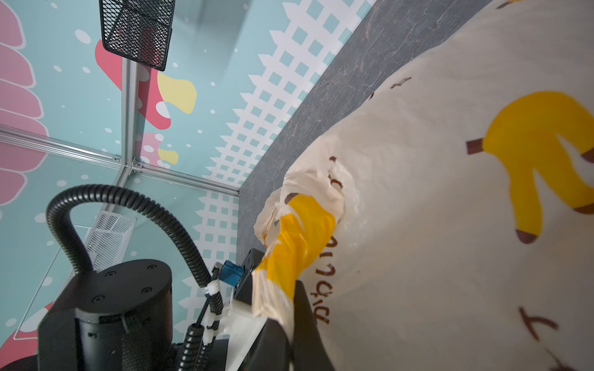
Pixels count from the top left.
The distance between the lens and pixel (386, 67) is 14.3 inches.
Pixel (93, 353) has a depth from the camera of 5.4 inches.
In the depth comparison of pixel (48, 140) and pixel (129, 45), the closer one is pixel (129, 45).
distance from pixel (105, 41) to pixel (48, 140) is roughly 22.9 inches
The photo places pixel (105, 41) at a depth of 12.7 inches.
